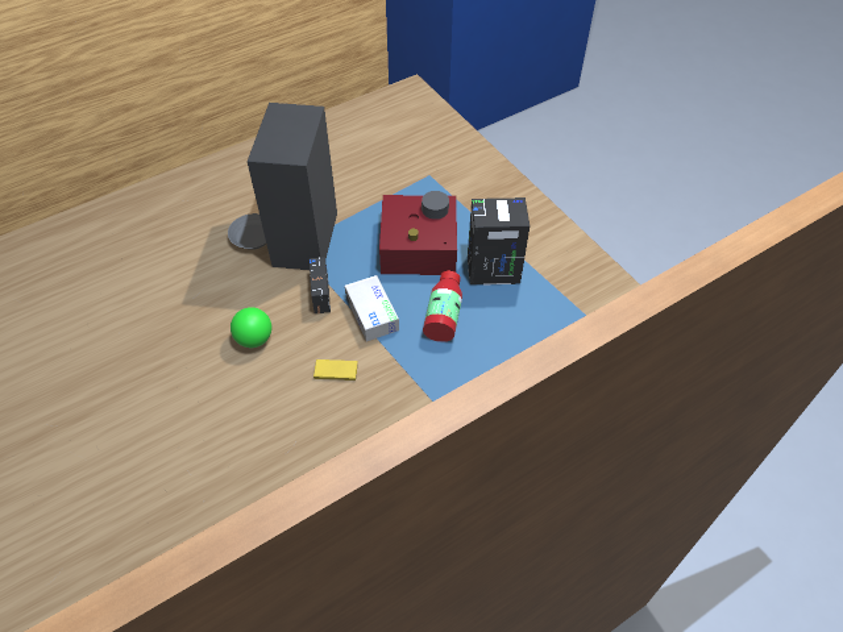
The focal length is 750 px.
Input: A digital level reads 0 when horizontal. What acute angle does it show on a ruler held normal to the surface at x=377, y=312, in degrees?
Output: 90
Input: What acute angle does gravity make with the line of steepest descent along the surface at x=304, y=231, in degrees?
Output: 0
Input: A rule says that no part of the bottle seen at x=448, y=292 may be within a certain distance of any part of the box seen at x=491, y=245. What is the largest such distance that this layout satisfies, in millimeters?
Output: 16
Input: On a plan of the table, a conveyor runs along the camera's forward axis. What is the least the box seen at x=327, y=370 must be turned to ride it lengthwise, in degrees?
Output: 87
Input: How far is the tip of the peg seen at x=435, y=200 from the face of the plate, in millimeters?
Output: 20
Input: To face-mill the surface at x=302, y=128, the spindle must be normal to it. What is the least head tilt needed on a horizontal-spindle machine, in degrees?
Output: 90
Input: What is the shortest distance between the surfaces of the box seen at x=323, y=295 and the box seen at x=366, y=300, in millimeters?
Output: 24
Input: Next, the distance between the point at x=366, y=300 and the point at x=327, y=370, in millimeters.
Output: 118
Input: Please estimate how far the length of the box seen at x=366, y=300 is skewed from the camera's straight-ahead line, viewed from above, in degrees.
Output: 23
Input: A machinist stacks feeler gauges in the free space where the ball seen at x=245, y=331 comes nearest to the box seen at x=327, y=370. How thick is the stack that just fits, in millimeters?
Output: 73
